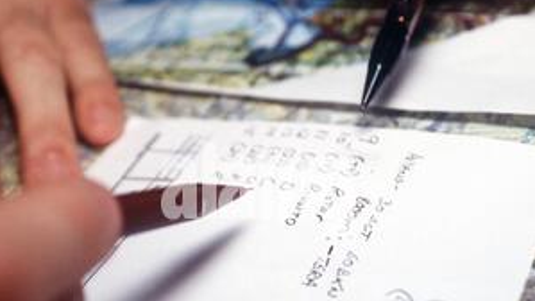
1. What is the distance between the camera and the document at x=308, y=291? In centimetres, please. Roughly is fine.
Approximately 32 centimetres
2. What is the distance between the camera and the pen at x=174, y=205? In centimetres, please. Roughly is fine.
Approximately 32 centimetres
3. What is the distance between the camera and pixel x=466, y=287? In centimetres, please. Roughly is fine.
Approximately 31 centimetres
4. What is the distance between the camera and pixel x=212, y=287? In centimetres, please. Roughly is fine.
Approximately 33 centimetres
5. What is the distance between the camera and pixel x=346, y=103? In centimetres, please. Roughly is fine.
Approximately 39 centimetres
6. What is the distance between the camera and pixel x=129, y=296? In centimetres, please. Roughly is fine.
Approximately 34 centimetres
